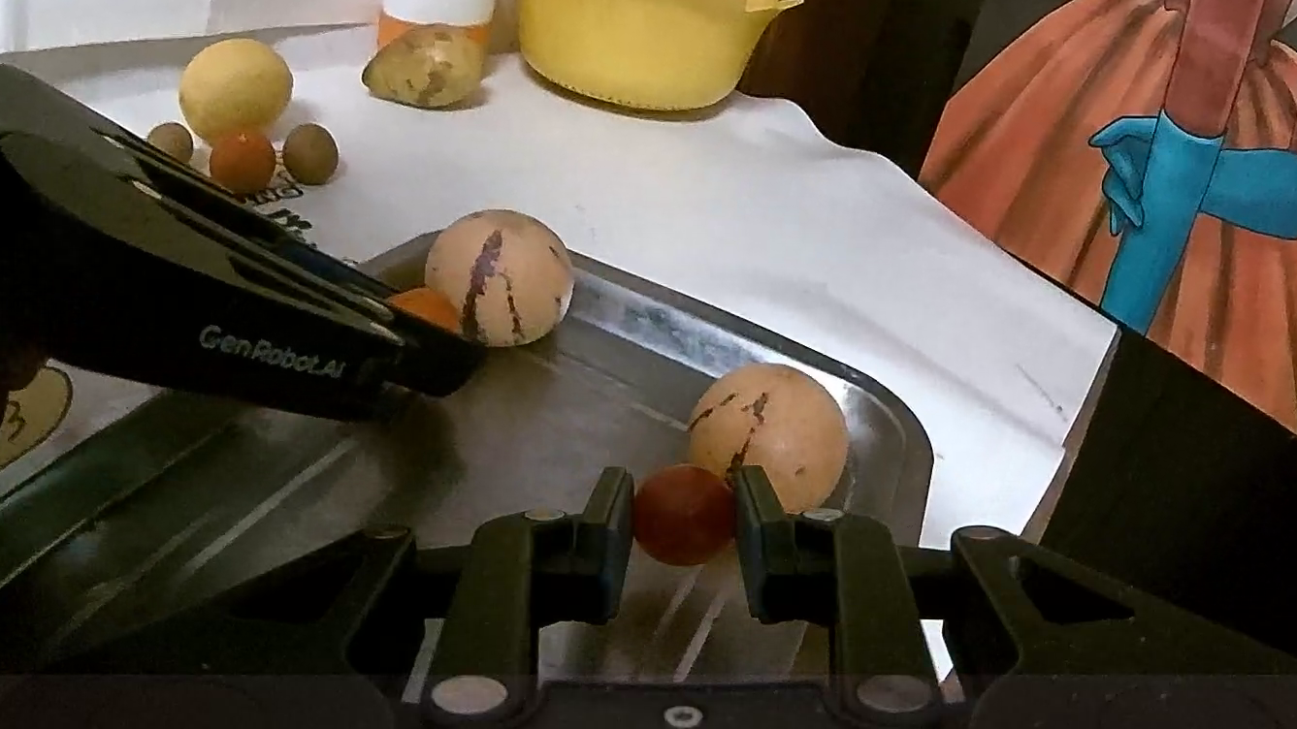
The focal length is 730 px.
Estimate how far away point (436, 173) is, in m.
0.345
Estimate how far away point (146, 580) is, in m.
0.128
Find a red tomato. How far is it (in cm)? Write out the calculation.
Position in the image: (683, 513)
Edges: (684, 464), (684, 566)
Apparent size = 566 - 464 = 102 px
True size ≈ 2.2 cm
Depth = focal length * true size / apparent size = 730 * 2.2 / 102 = 15.7 cm
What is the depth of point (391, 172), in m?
0.336
